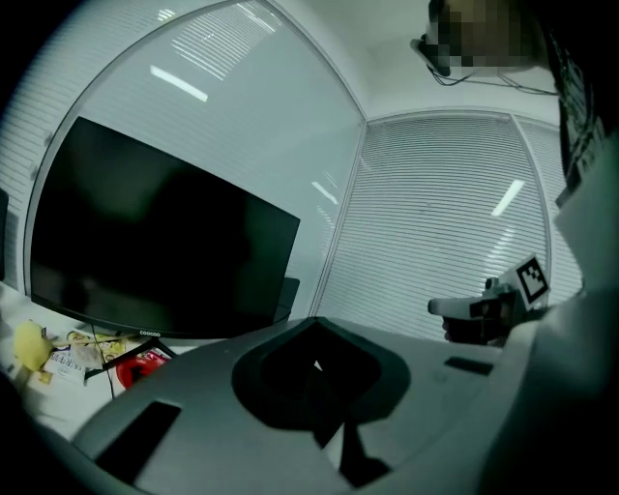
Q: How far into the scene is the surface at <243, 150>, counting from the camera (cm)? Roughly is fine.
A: 42 centimeters
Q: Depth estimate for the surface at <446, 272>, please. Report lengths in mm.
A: 509 millimeters
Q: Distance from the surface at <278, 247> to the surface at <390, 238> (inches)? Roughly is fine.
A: 24 inches
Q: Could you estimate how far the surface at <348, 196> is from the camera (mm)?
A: 908 millimeters
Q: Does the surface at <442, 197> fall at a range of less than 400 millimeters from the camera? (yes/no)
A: no
